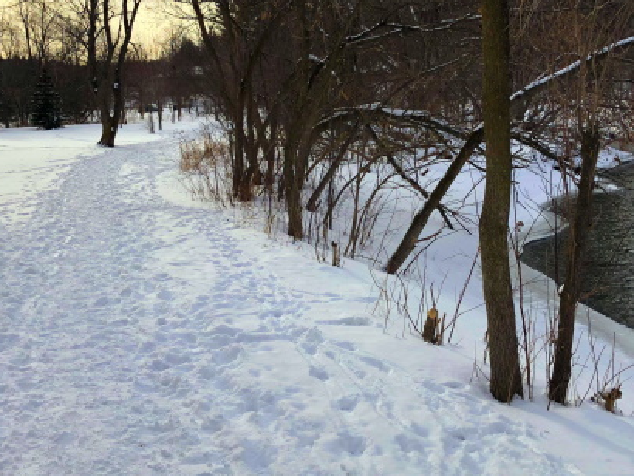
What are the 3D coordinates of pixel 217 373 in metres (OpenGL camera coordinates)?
(-0.60, -0.83, -3.89)

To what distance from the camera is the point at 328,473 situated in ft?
9.28

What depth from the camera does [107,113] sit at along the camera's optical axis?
25707 millimetres

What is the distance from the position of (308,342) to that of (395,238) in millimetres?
6355

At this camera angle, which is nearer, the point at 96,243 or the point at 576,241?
the point at 576,241

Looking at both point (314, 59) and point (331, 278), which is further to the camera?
point (314, 59)

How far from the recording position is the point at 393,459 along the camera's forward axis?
290 cm

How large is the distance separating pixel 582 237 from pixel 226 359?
2359 mm

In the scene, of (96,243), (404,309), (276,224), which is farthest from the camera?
(276,224)

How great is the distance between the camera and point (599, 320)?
23.7 feet

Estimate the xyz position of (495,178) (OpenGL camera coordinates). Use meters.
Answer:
(0.98, 0.32, -3.26)

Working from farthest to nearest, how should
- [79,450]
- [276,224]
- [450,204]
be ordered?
1. [450,204]
2. [276,224]
3. [79,450]

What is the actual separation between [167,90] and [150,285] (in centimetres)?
5944

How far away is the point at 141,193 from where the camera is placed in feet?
38.9

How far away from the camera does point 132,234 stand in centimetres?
800

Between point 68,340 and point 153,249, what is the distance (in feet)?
9.03

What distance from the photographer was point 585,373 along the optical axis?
189 inches

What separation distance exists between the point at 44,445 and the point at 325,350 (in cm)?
174

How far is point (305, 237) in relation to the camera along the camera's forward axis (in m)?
8.45

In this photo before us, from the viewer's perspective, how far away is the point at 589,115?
3.43 meters

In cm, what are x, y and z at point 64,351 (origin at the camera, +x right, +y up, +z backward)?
(-165, -74, -426)

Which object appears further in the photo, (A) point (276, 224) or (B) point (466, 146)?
(A) point (276, 224)

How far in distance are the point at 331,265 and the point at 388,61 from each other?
4.77 meters
